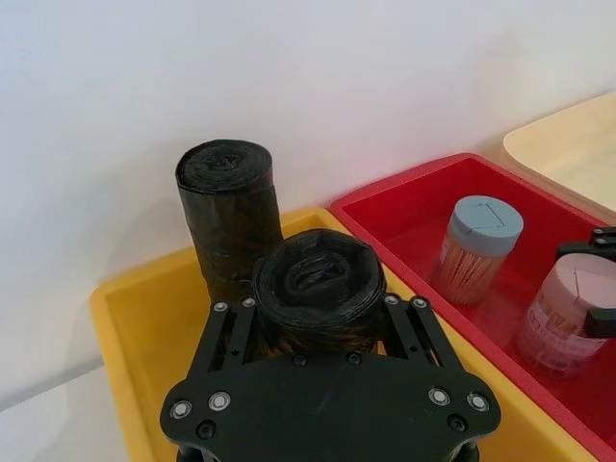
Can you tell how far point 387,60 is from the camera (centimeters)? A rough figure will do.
28
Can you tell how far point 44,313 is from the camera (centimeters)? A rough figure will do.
23
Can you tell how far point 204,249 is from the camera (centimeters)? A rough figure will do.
19
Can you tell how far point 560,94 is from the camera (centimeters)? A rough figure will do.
45
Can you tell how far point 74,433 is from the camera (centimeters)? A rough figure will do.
24
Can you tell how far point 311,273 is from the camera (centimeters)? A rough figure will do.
15
